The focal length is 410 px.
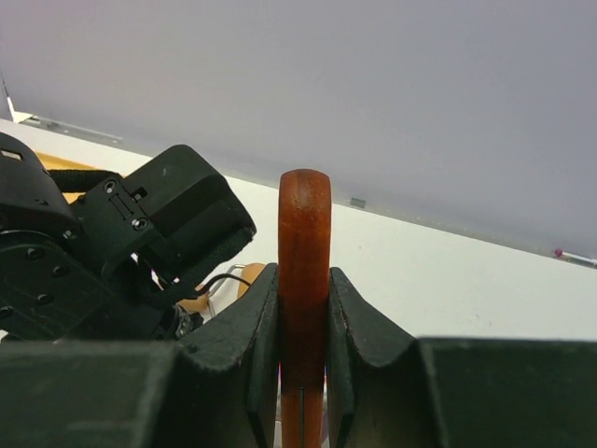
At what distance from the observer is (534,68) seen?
515 millimetres

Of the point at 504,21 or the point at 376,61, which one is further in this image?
the point at 376,61

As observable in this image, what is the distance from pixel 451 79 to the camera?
0.55 meters

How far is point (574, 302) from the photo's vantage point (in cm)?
56.1

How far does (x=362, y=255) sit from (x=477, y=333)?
180 millimetres

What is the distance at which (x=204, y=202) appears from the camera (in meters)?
0.21

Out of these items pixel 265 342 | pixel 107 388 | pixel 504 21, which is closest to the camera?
pixel 107 388

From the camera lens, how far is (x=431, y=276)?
56.3cm

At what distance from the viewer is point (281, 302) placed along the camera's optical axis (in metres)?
0.11

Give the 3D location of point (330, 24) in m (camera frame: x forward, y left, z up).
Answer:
(0.546, -0.044, 0.271)

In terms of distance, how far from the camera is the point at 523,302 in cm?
54.7

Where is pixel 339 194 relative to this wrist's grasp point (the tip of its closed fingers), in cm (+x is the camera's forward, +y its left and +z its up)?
(56.3, -7.0, 7.0)

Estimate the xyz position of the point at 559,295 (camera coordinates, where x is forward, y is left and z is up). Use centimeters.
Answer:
(56.8, -37.7, -10.3)

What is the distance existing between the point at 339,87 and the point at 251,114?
15.2 cm

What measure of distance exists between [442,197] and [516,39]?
0.832 ft

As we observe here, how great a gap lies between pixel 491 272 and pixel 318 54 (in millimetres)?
405

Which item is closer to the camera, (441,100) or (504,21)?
(504,21)

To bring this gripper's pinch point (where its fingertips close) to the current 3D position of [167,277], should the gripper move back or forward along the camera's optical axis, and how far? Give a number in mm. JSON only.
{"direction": "forward", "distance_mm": 70}

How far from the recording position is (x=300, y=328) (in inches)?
4.35

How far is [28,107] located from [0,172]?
0.75 meters

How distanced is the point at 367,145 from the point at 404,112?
0.256ft

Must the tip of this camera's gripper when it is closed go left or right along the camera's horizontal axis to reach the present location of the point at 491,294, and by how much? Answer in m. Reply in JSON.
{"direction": "right", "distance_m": 0.266}

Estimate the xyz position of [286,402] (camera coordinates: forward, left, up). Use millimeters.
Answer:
(120, 3, -53)

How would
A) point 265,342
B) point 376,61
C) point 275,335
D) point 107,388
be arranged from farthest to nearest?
point 376,61
point 275,335
point 265,342
point 107,388

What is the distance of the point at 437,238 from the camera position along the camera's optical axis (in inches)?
24.96

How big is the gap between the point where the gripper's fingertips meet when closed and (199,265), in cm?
9.3

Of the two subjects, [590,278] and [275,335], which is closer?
[275,335]
